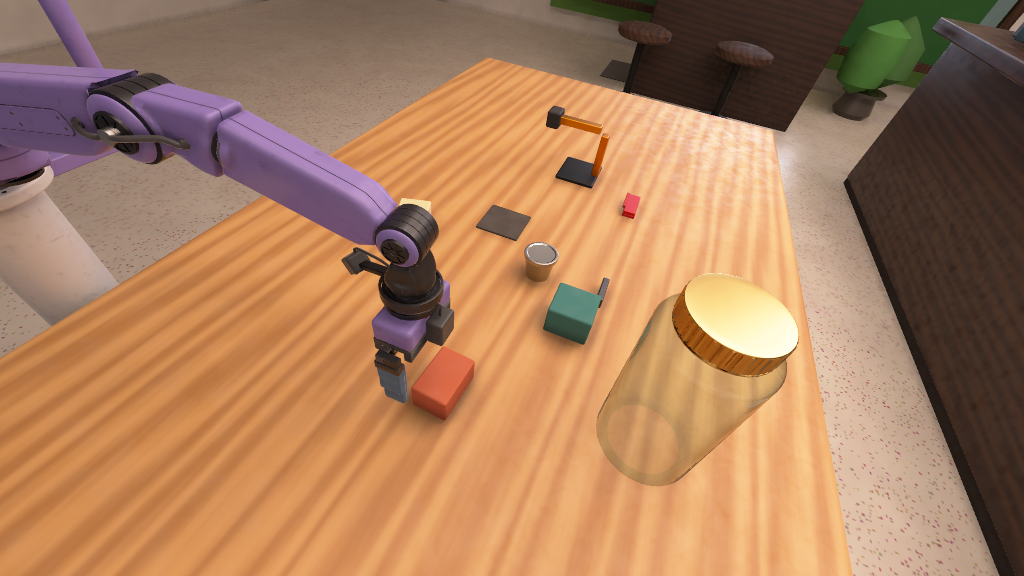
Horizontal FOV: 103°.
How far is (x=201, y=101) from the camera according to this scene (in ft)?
1.192

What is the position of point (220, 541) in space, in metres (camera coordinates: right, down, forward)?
(-0.345, 0.300, 0.486)

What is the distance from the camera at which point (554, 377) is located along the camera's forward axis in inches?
27.51

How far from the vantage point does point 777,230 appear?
110.3cm

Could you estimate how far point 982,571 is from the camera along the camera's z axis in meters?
1.298

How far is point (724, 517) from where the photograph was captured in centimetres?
57.1

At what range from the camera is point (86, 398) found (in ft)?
1.918

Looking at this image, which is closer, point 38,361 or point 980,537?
point 38,361

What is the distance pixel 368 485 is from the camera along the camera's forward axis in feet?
1.796

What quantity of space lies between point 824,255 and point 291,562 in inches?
114.35

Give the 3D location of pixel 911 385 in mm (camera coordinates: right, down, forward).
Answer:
(1751, 427, 1799)

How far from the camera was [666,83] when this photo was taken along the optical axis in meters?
3.802

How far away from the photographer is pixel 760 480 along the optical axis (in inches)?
24.18

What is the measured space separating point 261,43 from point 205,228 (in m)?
2.764

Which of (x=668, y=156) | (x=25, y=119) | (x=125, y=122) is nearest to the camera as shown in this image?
(x=125, y=122)

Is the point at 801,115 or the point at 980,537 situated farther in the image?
the point at 801,115

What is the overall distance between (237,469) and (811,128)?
16.103ft

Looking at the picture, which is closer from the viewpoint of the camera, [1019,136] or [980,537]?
[980,537]

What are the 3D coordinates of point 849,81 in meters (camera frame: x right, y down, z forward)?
(3.186, -1.949, 3.875)

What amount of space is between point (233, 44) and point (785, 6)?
4623 mm

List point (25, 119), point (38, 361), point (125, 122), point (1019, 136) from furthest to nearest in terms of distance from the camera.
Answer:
point (1019, 136), point (38, 361), point (25, 119), point (125, 122)

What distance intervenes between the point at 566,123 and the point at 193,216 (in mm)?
1956

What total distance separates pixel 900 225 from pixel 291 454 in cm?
309.7
